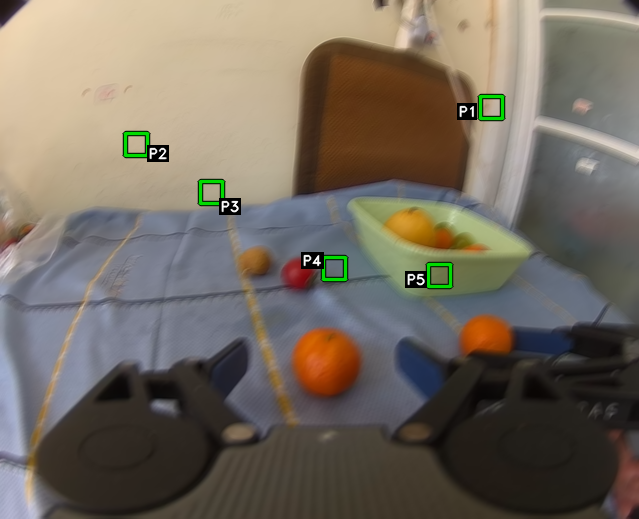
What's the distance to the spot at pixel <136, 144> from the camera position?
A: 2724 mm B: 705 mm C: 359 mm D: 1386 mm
C

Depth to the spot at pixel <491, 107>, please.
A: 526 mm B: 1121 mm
A

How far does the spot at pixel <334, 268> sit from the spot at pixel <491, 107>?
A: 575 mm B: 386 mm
A

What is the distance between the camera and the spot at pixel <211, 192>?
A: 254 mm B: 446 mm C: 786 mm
B

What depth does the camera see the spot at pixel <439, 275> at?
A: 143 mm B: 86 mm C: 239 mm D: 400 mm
C

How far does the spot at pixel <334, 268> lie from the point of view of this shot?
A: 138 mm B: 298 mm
B

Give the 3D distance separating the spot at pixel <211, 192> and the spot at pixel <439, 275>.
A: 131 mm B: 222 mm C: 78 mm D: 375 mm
D

